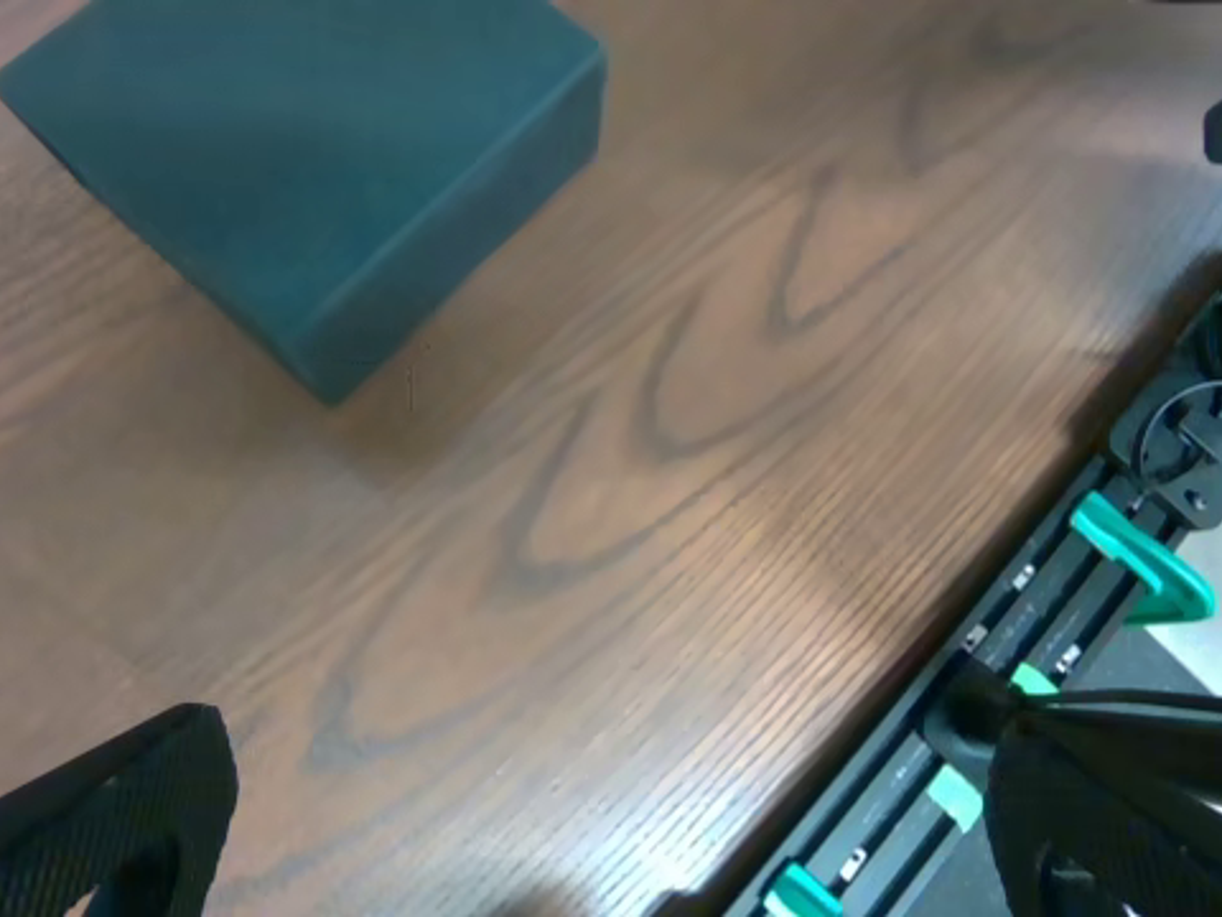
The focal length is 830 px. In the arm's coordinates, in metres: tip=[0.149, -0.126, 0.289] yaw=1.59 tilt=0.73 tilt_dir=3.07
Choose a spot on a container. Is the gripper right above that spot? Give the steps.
Container: pixel (306, 154)
Going straight down, the gripper lands at: (543, 703)
Offset right in the picture ≈ -0.110 m
Offset up in the picture ≈ 0.224 m
Picture right, in the arm's axes = (cos(yaw), sin(yaw)) = (cos(1.59), sin(1.59)) = (-0.019, 1.000)
Picture up, in the arm's axes = (-sin(yaw), cos(yaw)) = (-1.000, -0.019)
Move = offset right · picture right + offset up · picture up = -0.110 · (-0.019, 1.000) + 0.224 · (-1.000, -0.019) = (-0.222, -0.114) m
New position = tip + move = (0.149, -0.126) + (-0.222, -0.114) = (-0.073, -0.240) m
Length of the move = √((-0.222)² + (-0.114)²) = 0.250 m
Lined up (within 0.02 m)? 0.250 ≥ 0.02, so no
